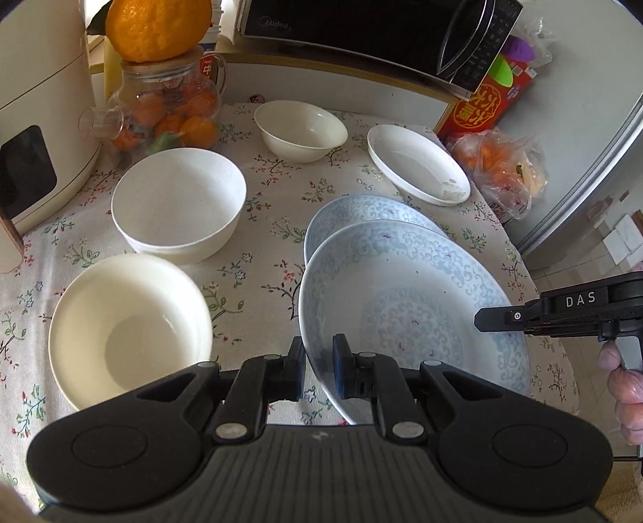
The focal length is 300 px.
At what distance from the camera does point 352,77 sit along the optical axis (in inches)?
17.22

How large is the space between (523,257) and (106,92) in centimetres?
108.6

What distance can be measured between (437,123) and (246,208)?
519mm

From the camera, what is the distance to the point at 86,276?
0.16 m

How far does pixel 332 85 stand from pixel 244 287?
0.40 metres

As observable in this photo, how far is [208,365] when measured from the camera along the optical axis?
0.09 meters

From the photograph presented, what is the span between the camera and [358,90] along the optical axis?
463 mm

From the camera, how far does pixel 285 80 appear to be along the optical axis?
0.41 m

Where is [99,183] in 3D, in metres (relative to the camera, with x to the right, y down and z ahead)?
(-0.237, -0.097, 0.249)

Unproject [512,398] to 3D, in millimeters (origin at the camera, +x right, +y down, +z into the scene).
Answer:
(53, 34, 64)

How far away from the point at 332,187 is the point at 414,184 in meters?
0.14

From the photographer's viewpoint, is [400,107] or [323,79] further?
[400,107]

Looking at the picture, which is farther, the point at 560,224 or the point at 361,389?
the point at 560,224

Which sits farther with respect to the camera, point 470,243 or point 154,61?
point 470,243

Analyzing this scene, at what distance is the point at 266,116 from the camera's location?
0.34 m

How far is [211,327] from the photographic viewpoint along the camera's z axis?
17.0 centimetres

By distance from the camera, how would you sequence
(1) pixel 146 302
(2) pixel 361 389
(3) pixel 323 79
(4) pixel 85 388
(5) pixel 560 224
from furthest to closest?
1. (5) pixel 560 224
2. (3) pixel 323 79
3. (1) pixel 146 302
4. (4) pixel 85 388
5. (2) pixel 361 389

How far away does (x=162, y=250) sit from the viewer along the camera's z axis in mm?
186

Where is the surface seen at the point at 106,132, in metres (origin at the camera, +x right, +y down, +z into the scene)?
(-0.194, -0.128, 0.199)

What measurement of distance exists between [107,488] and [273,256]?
0.775 feet

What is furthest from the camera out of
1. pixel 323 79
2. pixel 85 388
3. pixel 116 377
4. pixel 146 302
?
pixel 323 79

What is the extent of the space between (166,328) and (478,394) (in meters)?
0.21

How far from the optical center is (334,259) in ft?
0.60
